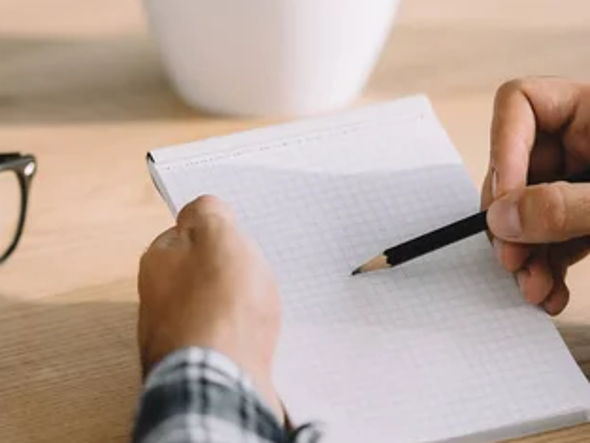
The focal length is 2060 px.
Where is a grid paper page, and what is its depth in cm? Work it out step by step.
Location: (398, 317)
Opposite edges: (251, 132), (511, 434)
Apparent size = sqrt((511 - 251)^2 + (434 - 132)^2) = 399 px
Real size ≈ 15.9 cm
Depth = focal length * real size / apparent size = 2060 * 15.9 / 399 = 82.1 cm
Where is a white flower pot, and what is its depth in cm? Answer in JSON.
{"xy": [264, 2], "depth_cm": 91.7}
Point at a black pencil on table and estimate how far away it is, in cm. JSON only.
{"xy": [583, 178], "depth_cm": 81.9}
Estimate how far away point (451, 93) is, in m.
0.994
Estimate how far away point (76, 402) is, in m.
0.815
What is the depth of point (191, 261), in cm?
77.8
